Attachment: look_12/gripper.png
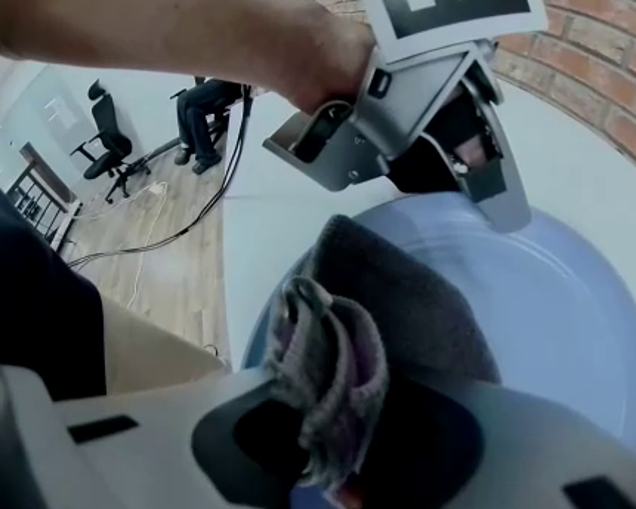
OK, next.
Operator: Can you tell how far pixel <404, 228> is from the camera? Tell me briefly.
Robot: Looking through the camera, pixel <404, 228> is about 16 cm away.
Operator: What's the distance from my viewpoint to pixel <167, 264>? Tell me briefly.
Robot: The distance between the lens and pixel <167, 264> is 153 cm.
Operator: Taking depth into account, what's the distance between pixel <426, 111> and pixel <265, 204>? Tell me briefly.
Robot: Pixel <426, 111> and pixel <265, 204> are 19 cm apart.
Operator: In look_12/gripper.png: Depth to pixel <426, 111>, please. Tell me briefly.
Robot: Measured from the camera, pixel <426, 111> is 7 cm away.
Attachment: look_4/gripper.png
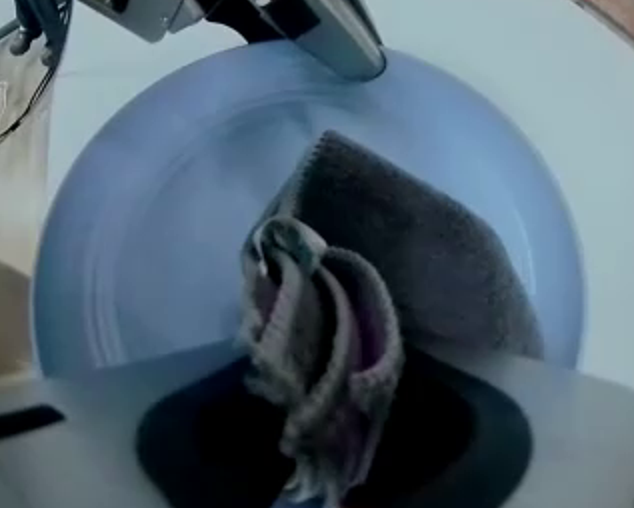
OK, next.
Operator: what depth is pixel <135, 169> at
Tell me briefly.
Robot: Measured from the camera, pixel <135, 169> is 15 cm away.
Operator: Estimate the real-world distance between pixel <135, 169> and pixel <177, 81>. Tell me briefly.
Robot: Pixel <135, 169> and pixel <177, 81> sit about 6 cm from each other.
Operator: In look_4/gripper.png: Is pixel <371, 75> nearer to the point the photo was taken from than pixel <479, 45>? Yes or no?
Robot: Yes.
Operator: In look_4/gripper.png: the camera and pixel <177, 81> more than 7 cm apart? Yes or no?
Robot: Yes.
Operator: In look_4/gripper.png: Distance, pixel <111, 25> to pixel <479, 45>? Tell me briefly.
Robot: Measured in 3D, the distance from pixel <111, 25> to pixel <479, 45> is 38 cm.
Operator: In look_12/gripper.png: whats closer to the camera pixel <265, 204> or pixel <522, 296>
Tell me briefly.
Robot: Of pixel <265, 204> and pixel <522, 296>, the one in front from the camera's view is pixel <522, 296>.
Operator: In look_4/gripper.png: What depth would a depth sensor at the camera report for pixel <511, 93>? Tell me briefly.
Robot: Pixel <511, 93> sits 19 cm from the camera.
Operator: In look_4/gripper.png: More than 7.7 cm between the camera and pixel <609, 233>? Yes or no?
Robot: Yes.
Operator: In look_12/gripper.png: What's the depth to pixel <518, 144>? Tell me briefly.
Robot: Pixel <518, 144> has a depth from the camera of 21 cm.
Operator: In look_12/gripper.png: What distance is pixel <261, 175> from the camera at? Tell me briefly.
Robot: The distance from the camera to pixel <261, 175> is 27 cm.
